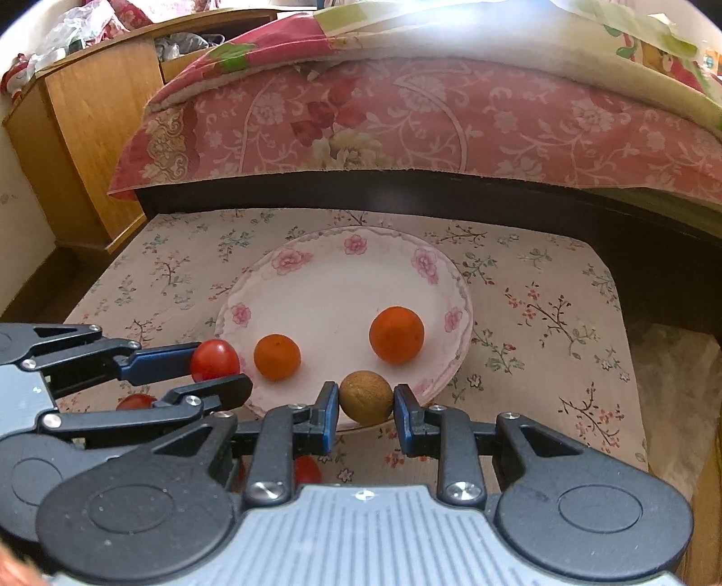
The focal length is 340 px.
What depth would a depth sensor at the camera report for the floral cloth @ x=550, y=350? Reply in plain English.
That's 220 mm.

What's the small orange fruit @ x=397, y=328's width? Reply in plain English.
Best guess: 35 mm.

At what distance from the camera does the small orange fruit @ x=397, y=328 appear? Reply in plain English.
Close to 204 mm.

